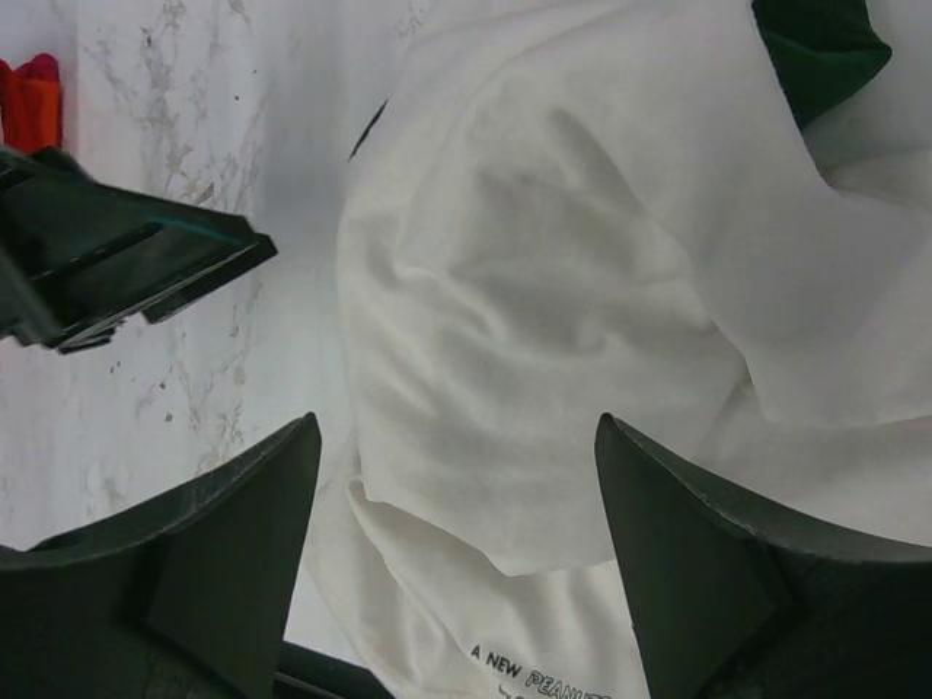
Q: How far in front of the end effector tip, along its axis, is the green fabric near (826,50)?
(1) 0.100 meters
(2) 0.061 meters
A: (1)
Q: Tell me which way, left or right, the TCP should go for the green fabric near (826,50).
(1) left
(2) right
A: (2)
